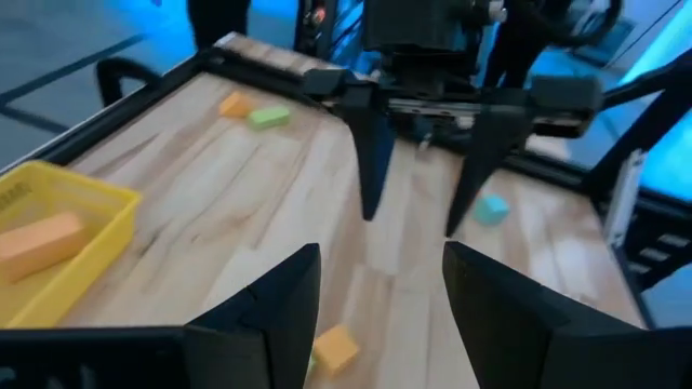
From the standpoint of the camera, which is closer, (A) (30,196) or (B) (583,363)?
(B) (583,363)

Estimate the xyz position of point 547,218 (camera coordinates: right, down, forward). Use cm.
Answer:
(30.9, 3.2, 54.3)

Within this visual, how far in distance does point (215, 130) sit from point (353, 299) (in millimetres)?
326

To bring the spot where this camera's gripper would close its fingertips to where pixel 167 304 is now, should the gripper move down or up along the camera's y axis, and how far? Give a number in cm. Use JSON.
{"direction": "down", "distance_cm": 7.8}

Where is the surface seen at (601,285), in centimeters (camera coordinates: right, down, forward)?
(33.7, 11.7, 46.4)

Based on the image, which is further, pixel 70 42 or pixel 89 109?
pixel 70 42

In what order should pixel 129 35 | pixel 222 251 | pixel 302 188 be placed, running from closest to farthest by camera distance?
pixel 222 251, pixel 302 188, pixel 129 35

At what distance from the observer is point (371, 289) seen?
0.38m

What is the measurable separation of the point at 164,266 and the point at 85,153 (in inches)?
7.97

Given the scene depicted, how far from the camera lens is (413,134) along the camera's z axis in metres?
0.61

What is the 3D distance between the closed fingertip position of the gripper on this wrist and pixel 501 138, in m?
0.13

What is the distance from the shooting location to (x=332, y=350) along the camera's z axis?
0.961 ft

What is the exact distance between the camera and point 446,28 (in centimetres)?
16.6

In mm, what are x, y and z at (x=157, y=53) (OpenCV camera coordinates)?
(-1327, -1000, 2398)

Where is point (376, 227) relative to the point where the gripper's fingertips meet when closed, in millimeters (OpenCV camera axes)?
(25, 18, 338)

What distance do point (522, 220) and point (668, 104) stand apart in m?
0.26

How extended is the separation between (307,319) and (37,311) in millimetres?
276

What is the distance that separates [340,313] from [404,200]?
0.676 ft

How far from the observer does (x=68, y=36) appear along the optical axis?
2304 mm

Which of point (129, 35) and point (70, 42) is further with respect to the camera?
point (129, 35)

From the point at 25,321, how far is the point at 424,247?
1.241 feet

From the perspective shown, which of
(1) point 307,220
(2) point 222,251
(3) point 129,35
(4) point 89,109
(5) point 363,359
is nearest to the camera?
(5) point 363,359

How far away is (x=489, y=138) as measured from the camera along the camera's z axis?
199 mm

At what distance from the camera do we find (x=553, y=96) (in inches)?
7.11

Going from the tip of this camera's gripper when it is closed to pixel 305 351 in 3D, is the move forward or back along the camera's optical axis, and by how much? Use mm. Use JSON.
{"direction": "back", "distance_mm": 25}

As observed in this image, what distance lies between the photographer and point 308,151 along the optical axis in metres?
0.53

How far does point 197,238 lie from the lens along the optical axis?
1.235 ft
